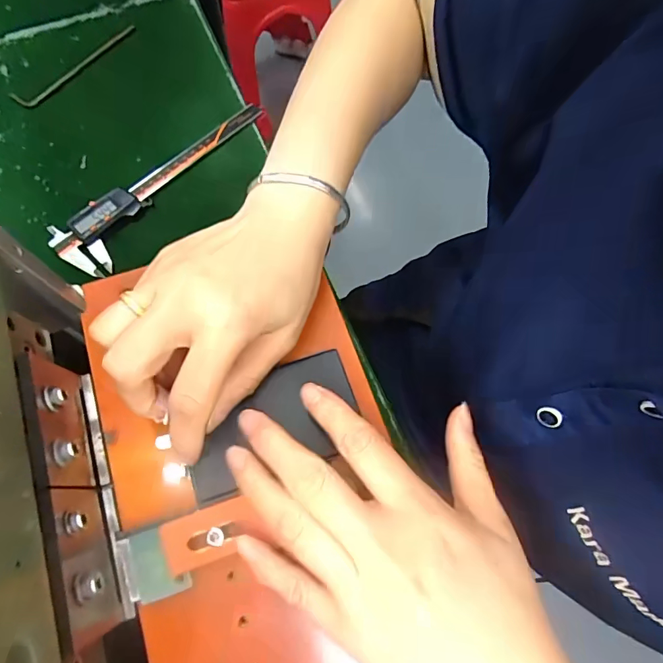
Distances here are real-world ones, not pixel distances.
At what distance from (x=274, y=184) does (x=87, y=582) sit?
200 millimetres

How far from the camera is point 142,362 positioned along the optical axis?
0.175 m

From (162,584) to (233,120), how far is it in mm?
407

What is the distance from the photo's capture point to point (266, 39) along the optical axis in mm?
1436

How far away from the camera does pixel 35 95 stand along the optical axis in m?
0.435

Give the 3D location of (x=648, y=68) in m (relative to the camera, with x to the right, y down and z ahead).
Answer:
(0.124, -0.103, 0.176)

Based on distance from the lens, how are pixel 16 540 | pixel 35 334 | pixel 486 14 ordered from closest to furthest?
pixel 16 540
pixel 35 334
pixel 486 14

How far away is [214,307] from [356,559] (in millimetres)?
117

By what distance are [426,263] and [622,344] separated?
34.4 centimetres

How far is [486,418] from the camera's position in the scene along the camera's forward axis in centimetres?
25.0

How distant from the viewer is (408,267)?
54.4 cm

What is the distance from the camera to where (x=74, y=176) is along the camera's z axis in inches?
15.91

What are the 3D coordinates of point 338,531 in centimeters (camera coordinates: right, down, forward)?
(0.2, 7.8, 16.2)

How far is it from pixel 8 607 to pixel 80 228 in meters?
0.327

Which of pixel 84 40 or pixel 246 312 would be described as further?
pixel 84 40

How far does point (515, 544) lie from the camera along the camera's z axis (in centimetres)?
17.5

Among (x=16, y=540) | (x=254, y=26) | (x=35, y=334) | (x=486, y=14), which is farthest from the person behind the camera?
(x=254, y=26)

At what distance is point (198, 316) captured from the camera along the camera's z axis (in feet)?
0.600

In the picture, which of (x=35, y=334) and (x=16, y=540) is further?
(x=35, y=334)

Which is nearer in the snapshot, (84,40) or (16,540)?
(16,540)

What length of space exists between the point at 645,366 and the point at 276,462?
159 millimetres

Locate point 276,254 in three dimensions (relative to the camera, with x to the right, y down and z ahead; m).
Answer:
(-0.027, -0.037, 0.207)

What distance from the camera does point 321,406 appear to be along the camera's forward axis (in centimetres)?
19.7
